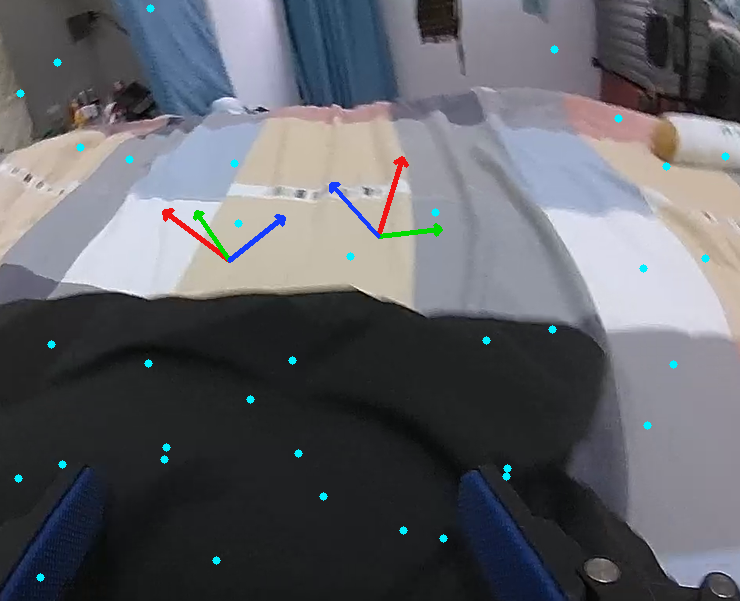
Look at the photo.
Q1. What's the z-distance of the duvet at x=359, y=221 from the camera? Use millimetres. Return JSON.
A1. {"value_mm": 489}

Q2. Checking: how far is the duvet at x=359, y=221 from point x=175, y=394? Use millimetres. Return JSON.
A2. {"value_mm": 364}

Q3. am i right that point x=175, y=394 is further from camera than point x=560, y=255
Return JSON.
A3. {"value": false}

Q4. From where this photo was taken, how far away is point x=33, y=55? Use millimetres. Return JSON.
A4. {"value_mm": 933}

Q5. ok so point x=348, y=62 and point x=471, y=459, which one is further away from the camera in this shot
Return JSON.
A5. {"value": "point x=348, y=62"}

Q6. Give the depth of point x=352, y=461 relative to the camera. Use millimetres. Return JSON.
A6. {"value_mm": 139}

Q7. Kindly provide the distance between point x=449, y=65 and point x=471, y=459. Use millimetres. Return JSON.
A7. {"value_mm": 2103}

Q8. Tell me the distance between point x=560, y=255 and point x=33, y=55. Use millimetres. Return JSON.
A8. {"value_mm": 1338}

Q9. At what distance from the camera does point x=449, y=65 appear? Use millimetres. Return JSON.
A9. {"value_mm": 1915}

